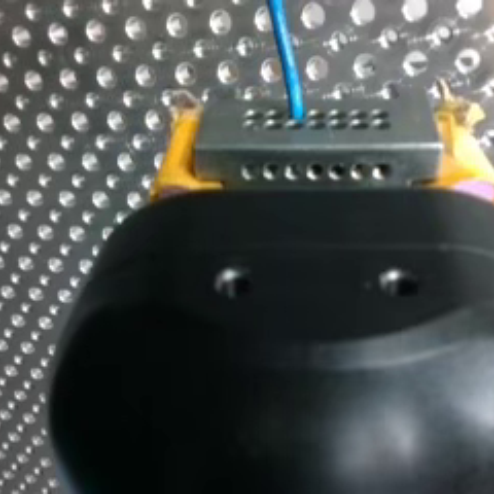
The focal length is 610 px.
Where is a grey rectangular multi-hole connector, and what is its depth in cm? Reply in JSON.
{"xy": [365, 143], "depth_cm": 12.1}
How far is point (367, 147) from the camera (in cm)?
12.0
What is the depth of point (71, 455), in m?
0.076
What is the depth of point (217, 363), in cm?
6.5
